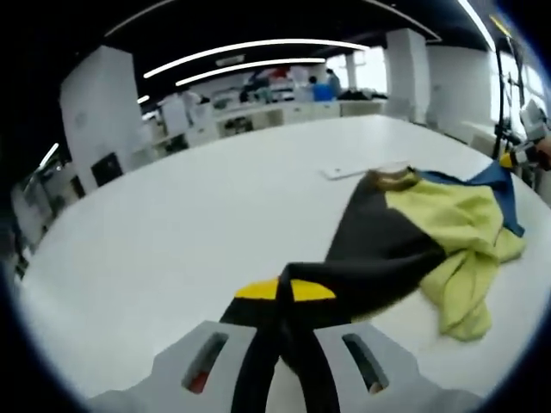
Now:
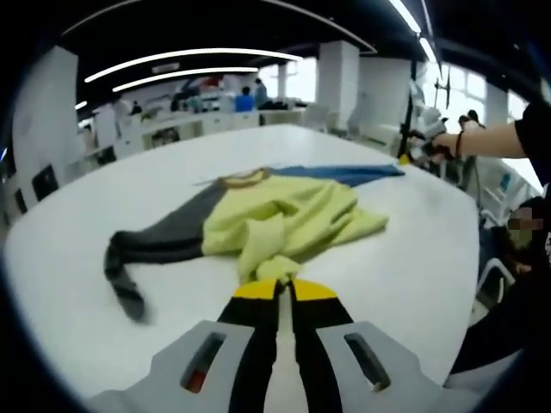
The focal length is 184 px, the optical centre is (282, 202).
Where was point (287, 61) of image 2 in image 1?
[355, 51]
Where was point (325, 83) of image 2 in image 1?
[398, 74]
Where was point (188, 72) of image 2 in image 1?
[253, 64]
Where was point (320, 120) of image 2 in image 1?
[401, 113]
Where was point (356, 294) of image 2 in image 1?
out of view
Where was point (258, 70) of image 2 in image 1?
[325, 61]
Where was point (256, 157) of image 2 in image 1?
[384, 152]
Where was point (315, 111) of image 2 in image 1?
[396, 103]
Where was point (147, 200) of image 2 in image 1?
[265, 199]
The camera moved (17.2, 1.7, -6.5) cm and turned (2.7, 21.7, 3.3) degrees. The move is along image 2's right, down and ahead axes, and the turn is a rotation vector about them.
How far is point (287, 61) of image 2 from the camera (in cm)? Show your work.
Same point in image 1: (355, 51)
Lens distortion: too large to triangulate
Estimated depth ≈ 470.4 cm
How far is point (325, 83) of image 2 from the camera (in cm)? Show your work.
Same point in image 1: (398, 74)
Lens distortion: too large to triangulate
Estimated depth ≈ 373.9 cm
